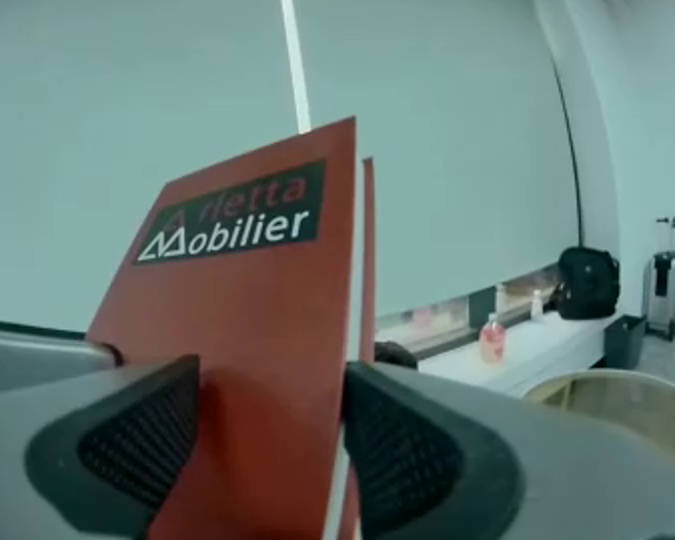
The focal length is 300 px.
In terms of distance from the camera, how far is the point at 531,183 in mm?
1495

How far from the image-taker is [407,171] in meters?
1.174

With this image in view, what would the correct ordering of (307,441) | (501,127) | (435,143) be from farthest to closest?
(501,127) → (435,143) → (307,441)

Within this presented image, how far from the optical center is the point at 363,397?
0.302ft

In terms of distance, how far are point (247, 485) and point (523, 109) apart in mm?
1955

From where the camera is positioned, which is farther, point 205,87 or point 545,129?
point 545,129

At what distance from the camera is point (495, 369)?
126.5 cm

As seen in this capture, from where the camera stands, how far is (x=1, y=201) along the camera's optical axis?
63.3cm

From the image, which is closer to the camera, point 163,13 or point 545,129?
point 163,13

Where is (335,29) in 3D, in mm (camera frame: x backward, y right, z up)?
(-981, 31, 958)

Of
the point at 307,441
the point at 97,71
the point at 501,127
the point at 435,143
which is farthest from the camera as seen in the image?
the point at 501,127

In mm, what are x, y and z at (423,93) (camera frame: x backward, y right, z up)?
(-1167, 401, 744)

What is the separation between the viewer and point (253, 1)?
0.852 metres

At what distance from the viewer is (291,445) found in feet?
0.299

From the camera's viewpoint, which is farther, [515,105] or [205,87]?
[515,105]

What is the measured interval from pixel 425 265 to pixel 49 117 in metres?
1.555

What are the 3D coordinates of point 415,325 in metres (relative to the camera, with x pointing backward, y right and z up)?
(-1.534, 0.388, -0.276)

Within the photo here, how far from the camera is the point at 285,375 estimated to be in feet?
0.333

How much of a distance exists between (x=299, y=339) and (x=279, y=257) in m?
0.032

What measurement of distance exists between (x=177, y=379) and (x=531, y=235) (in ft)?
5.978

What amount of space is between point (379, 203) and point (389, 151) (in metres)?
0.214

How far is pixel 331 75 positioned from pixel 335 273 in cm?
115.7

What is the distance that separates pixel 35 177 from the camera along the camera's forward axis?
0.674 m
